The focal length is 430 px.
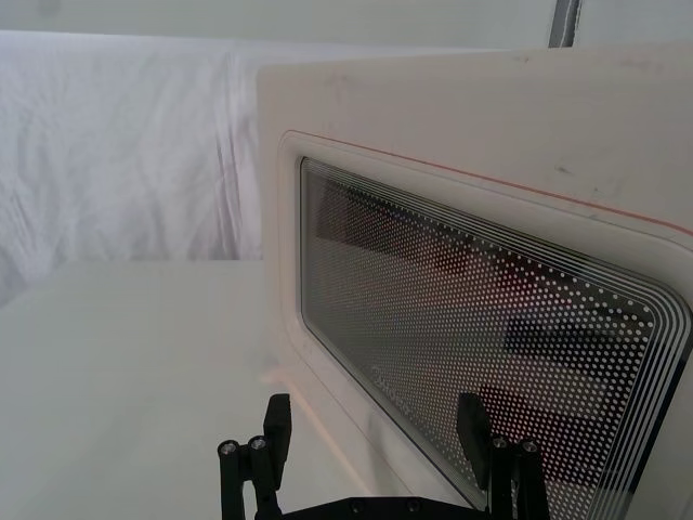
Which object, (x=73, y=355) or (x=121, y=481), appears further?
(x=73, y=355)

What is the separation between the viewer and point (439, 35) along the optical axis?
2.649 ft

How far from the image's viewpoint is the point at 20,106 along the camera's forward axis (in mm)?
590

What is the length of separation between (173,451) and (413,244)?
23.5 centimetres

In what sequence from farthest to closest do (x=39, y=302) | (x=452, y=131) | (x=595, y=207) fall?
(x=39, y=302) → (x=452, y=131) → (x=595, y=207)

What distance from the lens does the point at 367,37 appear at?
794 millimetres

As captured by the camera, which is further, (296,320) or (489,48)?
(489,48)

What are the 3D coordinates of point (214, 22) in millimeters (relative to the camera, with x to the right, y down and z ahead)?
(-239, -425, 756)

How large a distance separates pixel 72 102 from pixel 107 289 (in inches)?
11.10

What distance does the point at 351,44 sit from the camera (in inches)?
23.96

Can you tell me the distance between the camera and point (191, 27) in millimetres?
753

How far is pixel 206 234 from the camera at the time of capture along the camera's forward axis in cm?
68.0

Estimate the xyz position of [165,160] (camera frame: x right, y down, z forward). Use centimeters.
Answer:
(-27.3, -14.9, 63.2)

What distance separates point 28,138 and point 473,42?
768 millimetres

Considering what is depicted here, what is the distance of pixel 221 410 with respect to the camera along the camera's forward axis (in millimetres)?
344

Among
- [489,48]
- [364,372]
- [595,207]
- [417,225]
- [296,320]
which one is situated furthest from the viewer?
[489,48]

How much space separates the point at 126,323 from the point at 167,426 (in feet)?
0.574

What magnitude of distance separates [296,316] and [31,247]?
56.3cm

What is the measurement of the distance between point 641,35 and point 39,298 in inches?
43.81

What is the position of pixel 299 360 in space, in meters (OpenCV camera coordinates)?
(-0.039, 0.077, 0.335)

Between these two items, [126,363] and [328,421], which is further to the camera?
[126,363]

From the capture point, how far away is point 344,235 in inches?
9.94

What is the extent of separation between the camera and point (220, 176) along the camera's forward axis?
64.9 centimetres
